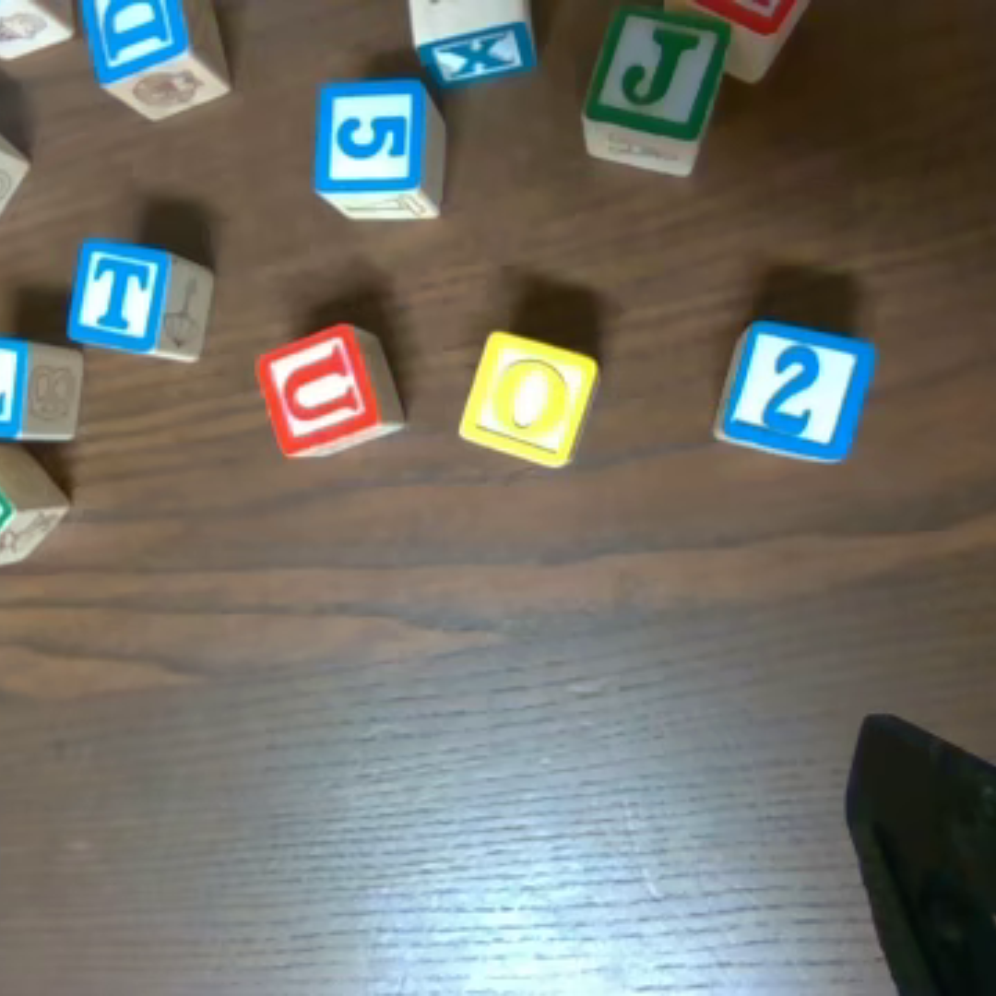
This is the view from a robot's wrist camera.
Query: Can the hand, opened 7 cm, get around the yellow block at pixel [529, 399]? Yes or no?
Result: yes
Query: What depth does the camera see the yellow block at pixel [529, 399] at, in cm?
Result: 23.6
